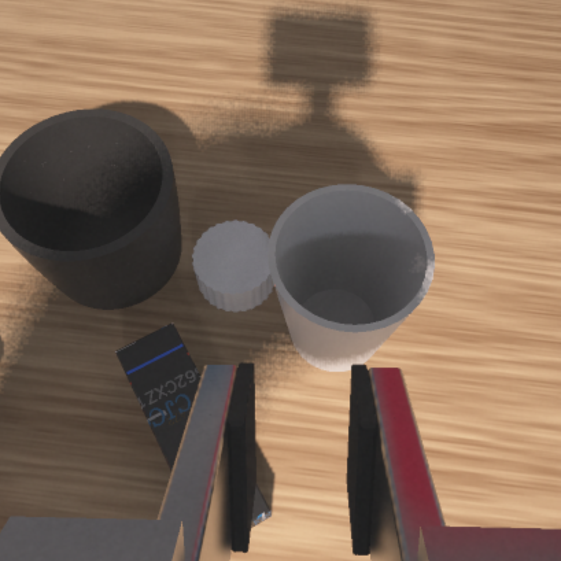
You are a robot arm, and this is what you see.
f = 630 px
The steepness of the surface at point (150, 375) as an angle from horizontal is 0 degrees.
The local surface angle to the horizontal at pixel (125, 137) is 87 degrees.
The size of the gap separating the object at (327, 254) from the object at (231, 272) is 12 mm.
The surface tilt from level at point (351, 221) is 83 degrees.
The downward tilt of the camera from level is 65 degrees.
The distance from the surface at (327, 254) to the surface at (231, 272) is 48 mm.
